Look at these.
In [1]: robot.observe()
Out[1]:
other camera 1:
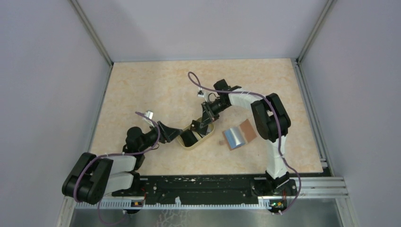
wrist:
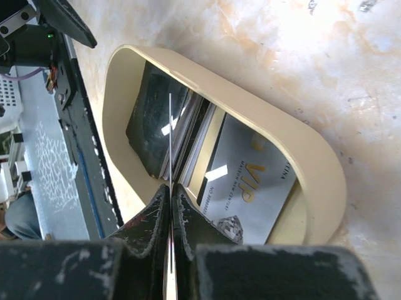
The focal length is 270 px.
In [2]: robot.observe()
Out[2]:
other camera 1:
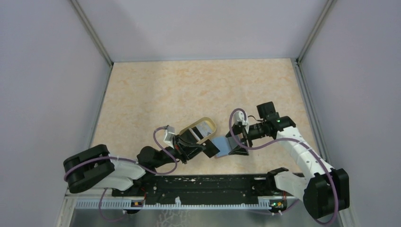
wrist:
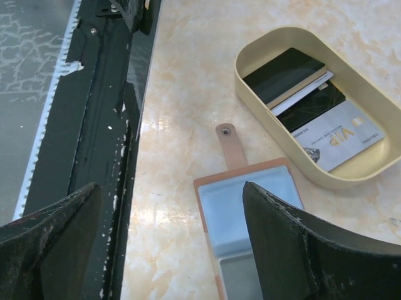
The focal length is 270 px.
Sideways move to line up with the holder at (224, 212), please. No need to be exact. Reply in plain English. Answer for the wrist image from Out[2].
The arm's lateral step to align the jaws with the holder at (224, 212) is 5 cm right.
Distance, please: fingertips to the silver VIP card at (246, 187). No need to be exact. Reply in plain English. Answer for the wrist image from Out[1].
The gap from the gripper tips to the silver VIP card at (246, 187) is around 5 cm.
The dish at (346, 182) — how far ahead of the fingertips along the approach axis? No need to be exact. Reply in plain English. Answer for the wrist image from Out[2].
The axial distance from the jaws to the dish at (346, 182) is 5 cm.
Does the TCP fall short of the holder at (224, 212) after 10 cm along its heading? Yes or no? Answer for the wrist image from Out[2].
no
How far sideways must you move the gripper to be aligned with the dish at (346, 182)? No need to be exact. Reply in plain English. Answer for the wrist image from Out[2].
The TCP must translate sideways to align with the dish at (346, 182), by 15 cm right.
